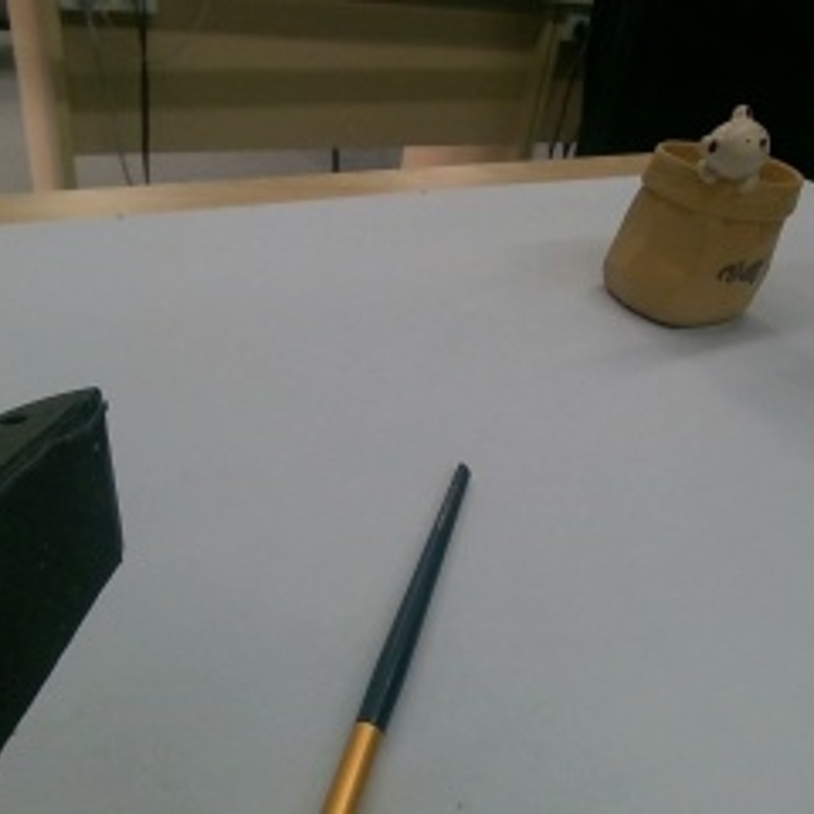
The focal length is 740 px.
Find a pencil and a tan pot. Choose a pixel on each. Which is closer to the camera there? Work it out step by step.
Pencil: at (391, 669), depth ≈ 18.2 cm
Tan pot: at (690, 252), depth ≈ 35.7 cm
Compare the depths: 18.2 < 35.7
Closer: pencil
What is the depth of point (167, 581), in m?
0.20
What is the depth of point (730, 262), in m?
0.36
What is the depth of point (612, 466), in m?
0.28
